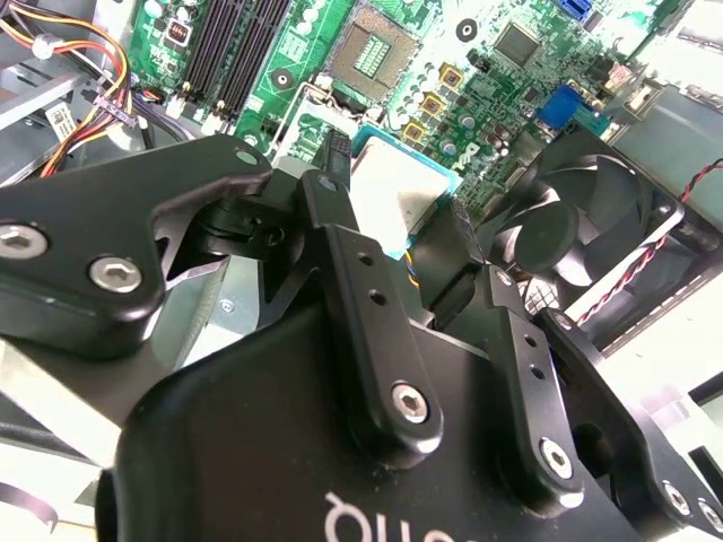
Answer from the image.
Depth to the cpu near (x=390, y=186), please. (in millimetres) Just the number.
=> 150
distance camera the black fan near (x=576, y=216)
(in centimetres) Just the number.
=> 19.6
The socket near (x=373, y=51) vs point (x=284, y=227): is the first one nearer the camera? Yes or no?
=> no
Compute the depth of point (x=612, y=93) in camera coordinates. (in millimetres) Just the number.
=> 241
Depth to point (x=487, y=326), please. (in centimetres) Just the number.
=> 10.8
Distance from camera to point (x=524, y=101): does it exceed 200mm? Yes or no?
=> yes
